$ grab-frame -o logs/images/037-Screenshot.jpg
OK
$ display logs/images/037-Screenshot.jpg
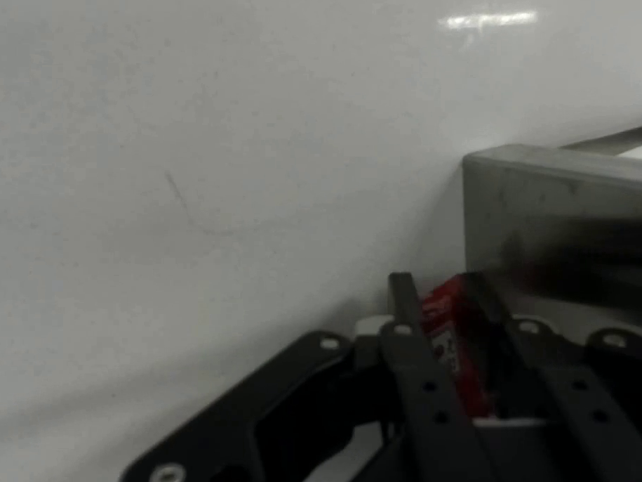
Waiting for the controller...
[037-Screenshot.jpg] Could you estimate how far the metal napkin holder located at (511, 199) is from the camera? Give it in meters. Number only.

0.163

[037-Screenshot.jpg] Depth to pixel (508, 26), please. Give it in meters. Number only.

0.174

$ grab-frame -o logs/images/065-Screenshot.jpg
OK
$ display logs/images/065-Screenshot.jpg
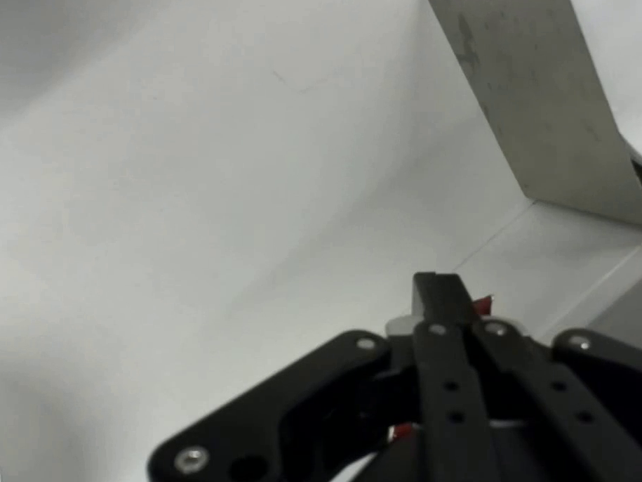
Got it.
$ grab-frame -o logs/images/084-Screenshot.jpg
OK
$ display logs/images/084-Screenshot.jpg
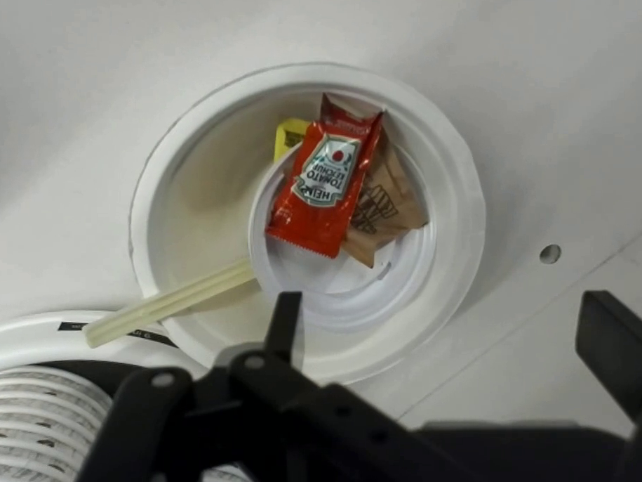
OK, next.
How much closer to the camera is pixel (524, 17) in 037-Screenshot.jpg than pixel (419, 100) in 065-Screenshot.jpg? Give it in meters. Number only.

0.154

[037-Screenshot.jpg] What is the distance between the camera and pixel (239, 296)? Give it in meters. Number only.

0.161

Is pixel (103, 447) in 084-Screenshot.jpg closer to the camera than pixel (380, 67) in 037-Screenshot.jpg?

yep

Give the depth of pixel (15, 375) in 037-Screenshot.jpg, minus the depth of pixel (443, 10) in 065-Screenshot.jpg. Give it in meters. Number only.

-0.168

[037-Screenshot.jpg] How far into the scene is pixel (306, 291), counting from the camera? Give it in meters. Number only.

0.170

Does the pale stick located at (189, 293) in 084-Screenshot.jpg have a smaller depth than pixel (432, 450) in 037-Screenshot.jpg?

nope

